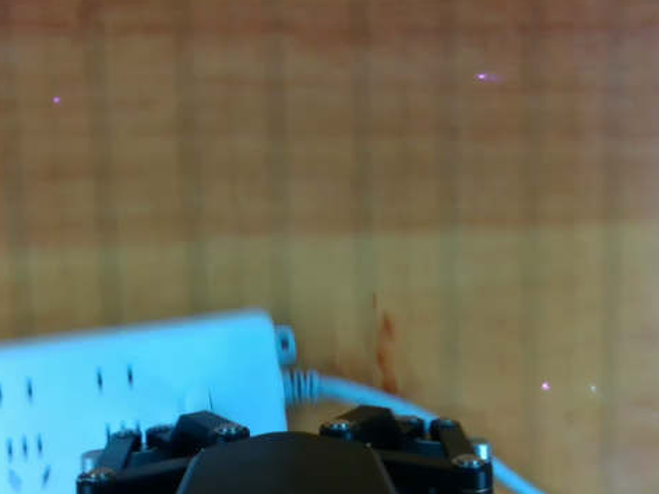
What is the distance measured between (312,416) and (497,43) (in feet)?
0.644

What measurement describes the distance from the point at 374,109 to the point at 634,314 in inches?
6.41

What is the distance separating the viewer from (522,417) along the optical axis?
0.319 meters

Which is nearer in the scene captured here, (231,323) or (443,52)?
(231,323)

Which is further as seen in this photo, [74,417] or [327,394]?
[327,394]

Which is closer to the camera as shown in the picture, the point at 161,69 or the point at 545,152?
the point at 161,69

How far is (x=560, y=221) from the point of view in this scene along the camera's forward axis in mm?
312

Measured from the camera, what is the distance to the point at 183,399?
0.891 ft

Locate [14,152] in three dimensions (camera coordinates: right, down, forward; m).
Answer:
(-0.143, -0.043, 0.279)

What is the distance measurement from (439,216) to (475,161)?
0.102ft

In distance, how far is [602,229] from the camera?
31.5 cm

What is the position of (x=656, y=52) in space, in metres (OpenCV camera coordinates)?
(0.154, -0.092, 0.310)

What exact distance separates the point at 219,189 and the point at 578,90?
175 mm

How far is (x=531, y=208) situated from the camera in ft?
1.016

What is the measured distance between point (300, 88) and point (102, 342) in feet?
0.473

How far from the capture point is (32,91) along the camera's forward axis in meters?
0.278

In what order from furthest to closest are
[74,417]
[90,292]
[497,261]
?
1. [497,261]
2. [90,292]
3. [74,417]

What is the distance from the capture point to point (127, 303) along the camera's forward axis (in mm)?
291

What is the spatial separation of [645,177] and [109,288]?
26.1cm

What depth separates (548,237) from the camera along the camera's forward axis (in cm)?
31.2

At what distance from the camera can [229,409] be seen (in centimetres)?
27.6

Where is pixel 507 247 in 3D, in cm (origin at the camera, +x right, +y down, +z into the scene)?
(8.5, 0.0, 31.0)

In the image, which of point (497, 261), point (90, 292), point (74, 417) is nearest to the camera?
point (74, 417)
